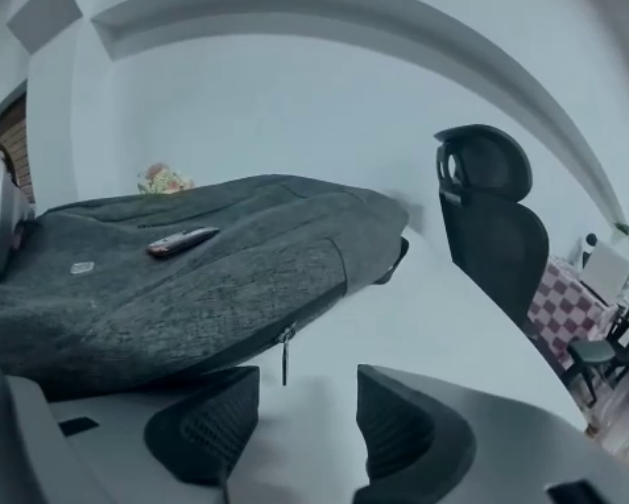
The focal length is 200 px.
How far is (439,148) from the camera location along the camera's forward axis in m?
0.436

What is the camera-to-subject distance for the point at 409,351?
0.503 ft

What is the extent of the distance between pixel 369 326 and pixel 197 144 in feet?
2.584

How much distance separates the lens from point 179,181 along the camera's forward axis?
443 millimetres

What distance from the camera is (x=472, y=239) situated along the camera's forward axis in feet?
1.399

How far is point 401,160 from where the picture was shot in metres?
0.692

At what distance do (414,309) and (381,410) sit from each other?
169 millimetres

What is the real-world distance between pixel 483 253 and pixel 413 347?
40.1 cm

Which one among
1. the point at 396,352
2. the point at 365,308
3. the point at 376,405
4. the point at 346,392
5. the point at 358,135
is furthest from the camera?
the point at 358,135

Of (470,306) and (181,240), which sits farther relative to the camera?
(470,306)

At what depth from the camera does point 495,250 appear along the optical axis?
350 millimetres

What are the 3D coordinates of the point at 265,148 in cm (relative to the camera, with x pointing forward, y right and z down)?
(64.5, -16.7, -36.1)

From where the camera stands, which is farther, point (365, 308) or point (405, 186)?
point (405, 186)

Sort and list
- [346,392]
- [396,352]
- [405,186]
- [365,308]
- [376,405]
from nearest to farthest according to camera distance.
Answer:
1. [376,405]
2. [346,392]
3. [396,352]
4. [365,308]
5. [405,186]

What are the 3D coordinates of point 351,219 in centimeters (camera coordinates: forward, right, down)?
(15.7, 2.9, -2.6)

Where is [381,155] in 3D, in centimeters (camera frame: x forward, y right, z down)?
(68.1, 24.5, -35.8)

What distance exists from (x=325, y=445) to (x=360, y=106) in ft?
2.697

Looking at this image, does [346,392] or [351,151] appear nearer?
[346,392]

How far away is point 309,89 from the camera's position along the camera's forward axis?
57.3cm

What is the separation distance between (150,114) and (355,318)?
935mm

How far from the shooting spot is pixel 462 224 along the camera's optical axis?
1.515 feet

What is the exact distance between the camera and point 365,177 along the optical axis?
71.3cm

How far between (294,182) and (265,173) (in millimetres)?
430
